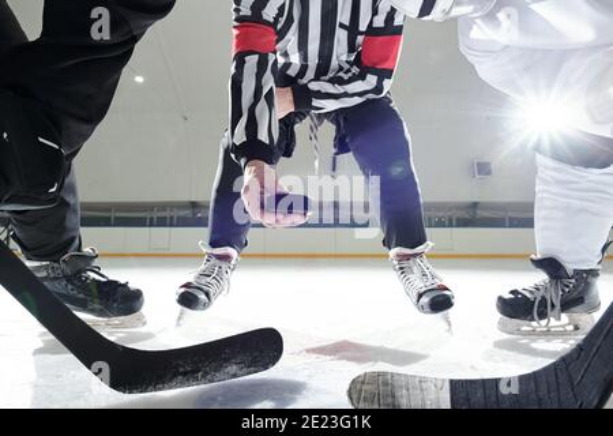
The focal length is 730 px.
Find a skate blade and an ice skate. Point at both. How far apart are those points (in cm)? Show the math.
Skate blade: at (551, 330), depth ≈ 174.1 cm
Ice skate: at (91, 290), depth ≈ 176.6 cm
Offset across the image ≈ 110.8 cm
Depth offset = 176.6 - 174.1 = 2.5 cm
Straight-line distance = sqrt(offset across the image^2 + depth offset^2) = sqrt(110.8^2 + 2.5^2) = 110.8 cm
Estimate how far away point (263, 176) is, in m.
1.593
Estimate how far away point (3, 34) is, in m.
1.357
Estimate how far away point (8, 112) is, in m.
1.187
